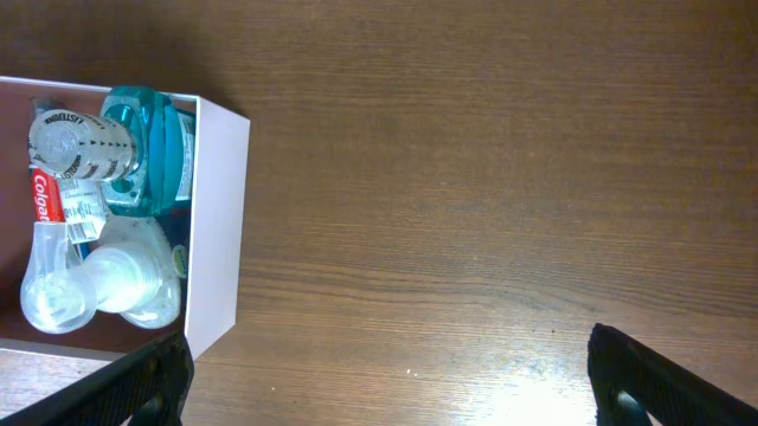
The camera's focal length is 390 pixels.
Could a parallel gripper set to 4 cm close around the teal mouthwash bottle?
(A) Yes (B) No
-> (B)
